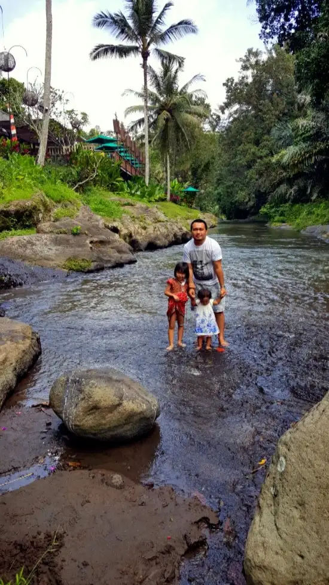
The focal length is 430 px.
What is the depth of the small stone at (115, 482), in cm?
299.4
